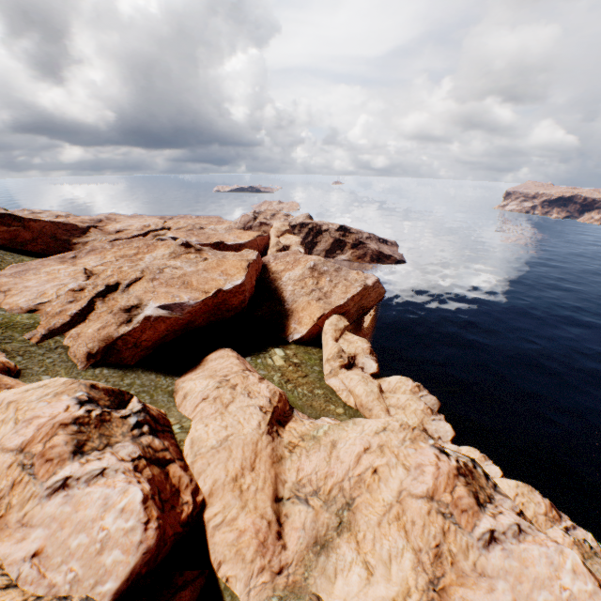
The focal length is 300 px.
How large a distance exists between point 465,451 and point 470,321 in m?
34.5

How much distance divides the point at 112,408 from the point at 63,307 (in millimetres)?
22851

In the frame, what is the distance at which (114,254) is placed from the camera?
57250 mm

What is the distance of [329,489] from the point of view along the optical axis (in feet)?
70.3

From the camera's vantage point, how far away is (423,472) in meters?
20.6

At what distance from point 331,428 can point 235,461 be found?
8.37 metres

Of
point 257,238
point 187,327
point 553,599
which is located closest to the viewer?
point 553,599

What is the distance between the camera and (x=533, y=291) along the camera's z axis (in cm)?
7275

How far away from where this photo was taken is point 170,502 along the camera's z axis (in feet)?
60.4

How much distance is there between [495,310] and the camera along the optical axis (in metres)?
63.3

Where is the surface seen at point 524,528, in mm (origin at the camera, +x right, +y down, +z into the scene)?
(13975, 14209, 18750)

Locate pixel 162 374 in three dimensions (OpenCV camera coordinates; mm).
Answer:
(-15423, 8264, 33688)

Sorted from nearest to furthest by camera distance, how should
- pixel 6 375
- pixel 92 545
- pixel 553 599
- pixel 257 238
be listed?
1. pixel 92 545
2. pixel 553 599
3. pixel 6 375
4. pixel 257 238

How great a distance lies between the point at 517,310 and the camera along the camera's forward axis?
63531mm

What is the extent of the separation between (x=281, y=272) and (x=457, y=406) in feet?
137

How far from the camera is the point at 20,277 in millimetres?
43719

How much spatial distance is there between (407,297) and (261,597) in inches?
2390

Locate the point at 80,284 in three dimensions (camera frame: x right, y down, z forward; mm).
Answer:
(-30091, -2246, 41062)

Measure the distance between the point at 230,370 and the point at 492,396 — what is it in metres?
34.8

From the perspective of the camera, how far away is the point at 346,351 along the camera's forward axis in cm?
4288

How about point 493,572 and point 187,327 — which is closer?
point 493,572

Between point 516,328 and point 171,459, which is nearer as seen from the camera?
point 171,459

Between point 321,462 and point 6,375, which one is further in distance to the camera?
point 6,375
